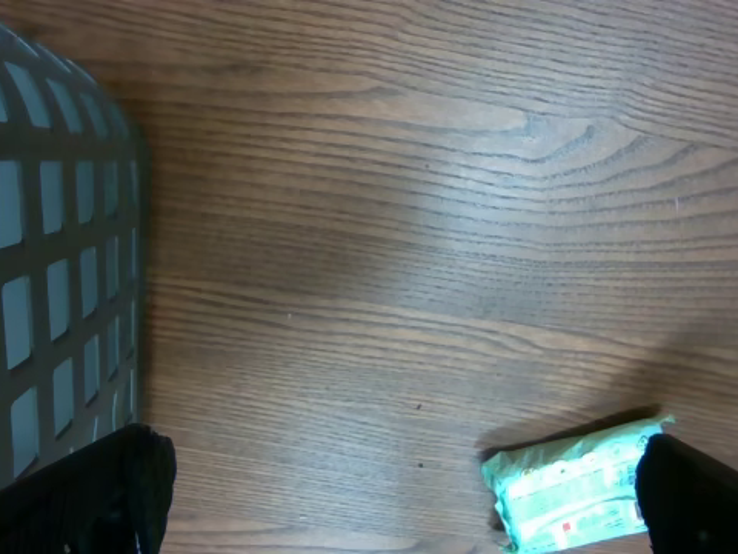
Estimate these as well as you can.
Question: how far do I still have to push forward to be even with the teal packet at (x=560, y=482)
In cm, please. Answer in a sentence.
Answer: Looking down the gripper's axis, the fingertips are behind the teal packet at (x=560, y=482) by 14.4 centimeters.

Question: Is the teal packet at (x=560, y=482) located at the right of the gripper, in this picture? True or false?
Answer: true

